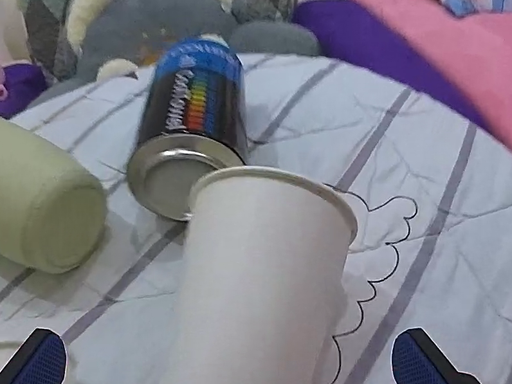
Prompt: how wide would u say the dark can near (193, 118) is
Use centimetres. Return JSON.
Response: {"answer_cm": 5.7}

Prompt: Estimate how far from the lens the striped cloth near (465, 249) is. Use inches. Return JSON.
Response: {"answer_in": 7.1}

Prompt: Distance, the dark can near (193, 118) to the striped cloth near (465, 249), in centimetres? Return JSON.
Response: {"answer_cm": 15.6}

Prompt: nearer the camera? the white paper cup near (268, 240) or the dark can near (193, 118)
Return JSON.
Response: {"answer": "white paper cup"}

